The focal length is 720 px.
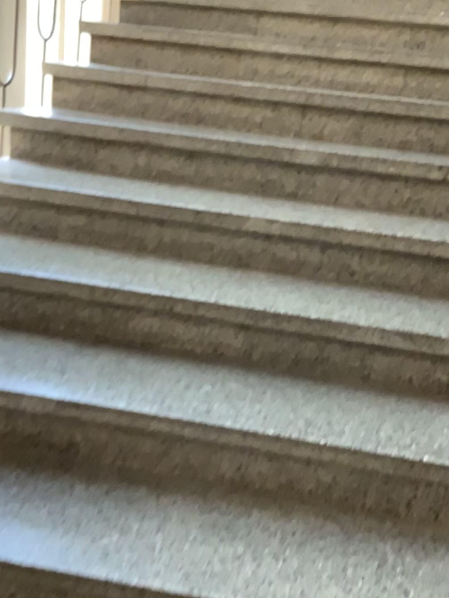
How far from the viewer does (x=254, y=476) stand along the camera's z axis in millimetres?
1513

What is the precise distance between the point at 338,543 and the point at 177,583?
0.33 m

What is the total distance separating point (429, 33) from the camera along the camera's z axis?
2.87 meters

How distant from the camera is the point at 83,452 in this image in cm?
155

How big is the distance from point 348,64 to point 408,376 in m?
1.45

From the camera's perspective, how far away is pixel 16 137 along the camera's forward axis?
2356mm

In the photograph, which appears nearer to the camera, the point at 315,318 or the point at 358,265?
the point at 315,318

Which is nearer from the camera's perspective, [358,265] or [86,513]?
[86,513]

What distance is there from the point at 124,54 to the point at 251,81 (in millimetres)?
591

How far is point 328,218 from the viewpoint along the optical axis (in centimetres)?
200

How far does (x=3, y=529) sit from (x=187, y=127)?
4.98 ft

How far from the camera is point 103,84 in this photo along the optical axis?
8.43ft

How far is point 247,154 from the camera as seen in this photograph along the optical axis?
7.35 feet

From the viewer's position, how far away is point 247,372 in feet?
5.80

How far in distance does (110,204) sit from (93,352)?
0.46m

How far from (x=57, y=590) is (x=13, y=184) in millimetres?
1202

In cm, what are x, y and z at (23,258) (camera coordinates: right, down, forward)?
(-56, -11, 202)

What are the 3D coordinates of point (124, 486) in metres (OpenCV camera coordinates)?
(-0.21, 0.39, 1.52)

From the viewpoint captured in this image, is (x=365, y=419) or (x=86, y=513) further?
(x=365, y=419)

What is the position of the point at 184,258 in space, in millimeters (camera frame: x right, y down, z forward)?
(-113, -114, 2022)

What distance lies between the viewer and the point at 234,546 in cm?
137

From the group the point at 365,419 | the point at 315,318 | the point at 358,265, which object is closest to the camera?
the point at 365,419

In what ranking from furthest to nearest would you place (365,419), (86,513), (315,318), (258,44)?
1. (258,44)
2. (315,318)
3. (365,419)
4. (86,513)
